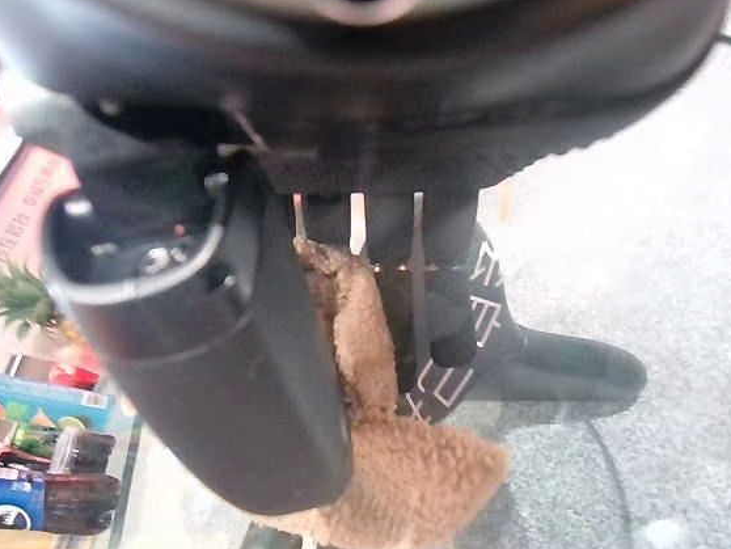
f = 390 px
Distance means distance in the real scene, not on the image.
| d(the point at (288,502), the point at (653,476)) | 0.452 m |
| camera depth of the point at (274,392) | 0.065 m |
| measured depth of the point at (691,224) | 0.454 m |
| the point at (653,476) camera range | 0.386 m |
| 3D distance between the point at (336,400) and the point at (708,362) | 0.464 m |
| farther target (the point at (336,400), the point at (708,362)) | The point at (708,362) |
